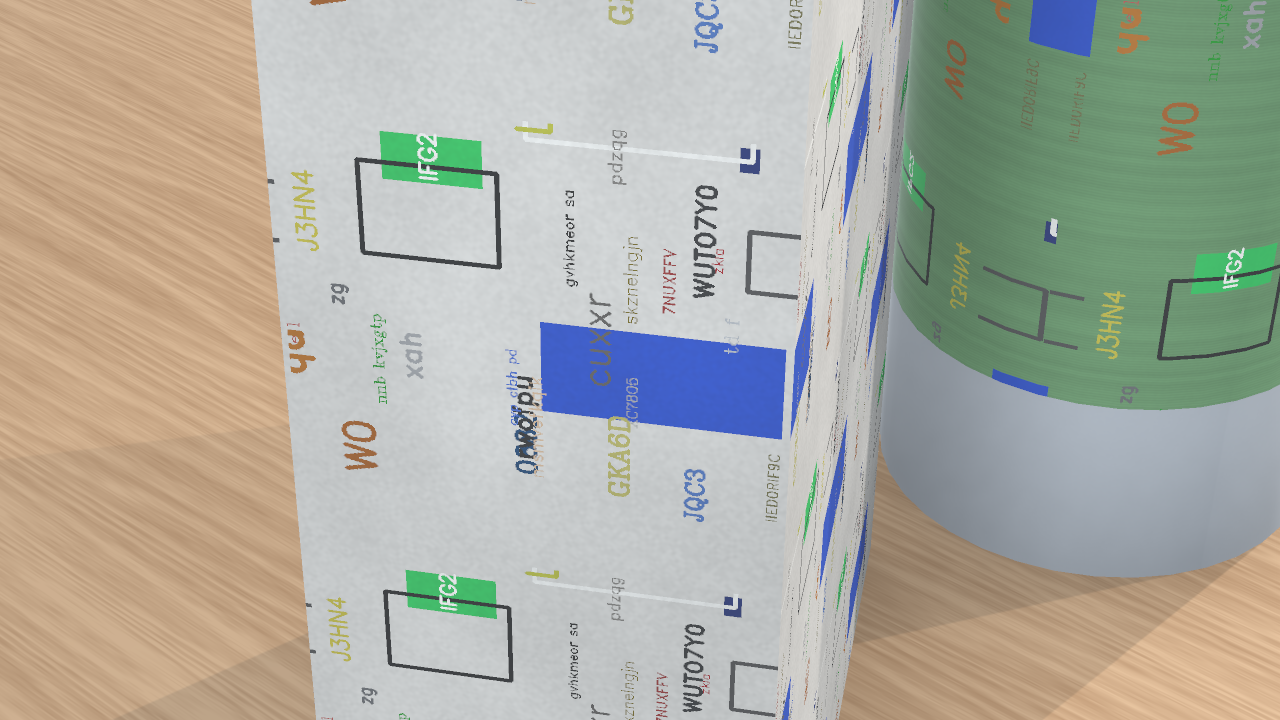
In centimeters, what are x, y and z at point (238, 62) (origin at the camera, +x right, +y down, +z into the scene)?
(-11.0, -8.2, 64.7)

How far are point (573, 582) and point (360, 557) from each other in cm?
2.7

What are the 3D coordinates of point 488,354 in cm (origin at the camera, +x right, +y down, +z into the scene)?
(-1.7, -0.1, 26.9)

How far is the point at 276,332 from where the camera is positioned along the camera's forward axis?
1.749ft

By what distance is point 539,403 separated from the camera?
0.889 feet

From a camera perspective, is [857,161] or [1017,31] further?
[1017,31]

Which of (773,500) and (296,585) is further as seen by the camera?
(296,585)

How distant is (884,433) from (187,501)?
0.145 meters

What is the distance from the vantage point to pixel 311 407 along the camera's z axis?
278 mm

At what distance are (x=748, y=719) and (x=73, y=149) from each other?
365 millimetres

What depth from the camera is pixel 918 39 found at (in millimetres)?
440

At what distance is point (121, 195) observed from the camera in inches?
23.01

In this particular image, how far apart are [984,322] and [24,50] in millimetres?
324

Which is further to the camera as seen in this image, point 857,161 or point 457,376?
point 857,161

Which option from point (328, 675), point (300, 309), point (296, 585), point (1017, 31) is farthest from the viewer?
point (296, 585)

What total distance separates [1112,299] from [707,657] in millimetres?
167

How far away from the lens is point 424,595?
11.43 inches

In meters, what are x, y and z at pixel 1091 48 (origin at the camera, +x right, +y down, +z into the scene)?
(0.077, -0.053, 0.403)

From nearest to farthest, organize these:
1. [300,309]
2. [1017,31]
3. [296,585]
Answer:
[300,309] → [1017,31] → [296,585]

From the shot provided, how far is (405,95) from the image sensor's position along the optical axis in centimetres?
25.2

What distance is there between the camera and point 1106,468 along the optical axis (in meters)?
0.448

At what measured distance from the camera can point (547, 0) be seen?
243 mm

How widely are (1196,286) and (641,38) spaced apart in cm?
20.9
